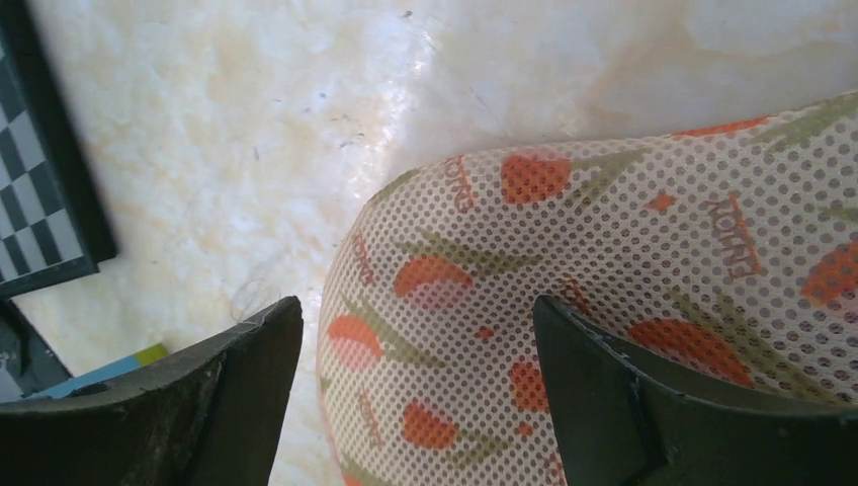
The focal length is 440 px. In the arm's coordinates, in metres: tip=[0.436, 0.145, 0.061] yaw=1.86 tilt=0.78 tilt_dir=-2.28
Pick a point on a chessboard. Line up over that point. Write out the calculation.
Chessboard: pixel (55, 230)
Spot straight below the gripper: (431, 297)
Offset right in the picture ≈ -0.334 m
Offset up in the picture ≈ -0.012 m (as if seen from straight overhead; perspective puts the point's pixel above the landing spot)
Picture right, in the arm's axes = (cos(yaw), sin(yaw)) = (cos(1.86), sin(1.86)) = (-0.285, 0.958)
Picture up, in the arm's axes = (-sin(yaw), cos(yaw)) = (-0.958, -0.285)
Move = offset right × picture right + offset up × picture up = -0.334 × (-0.285, 0.958) + (-0.012) × (-0.958, -0.285) = (0.107, -0.317) m
Target = tip + move = (0.436, 0.145) + (0.107, -0.317) = (0.543, -0.172) m
Length of the move = √(0.107² + (-0.317)²) = 0.335 m
Lined up before moving (within 0.02 m)? 0.335 ≥ 0.02, so no
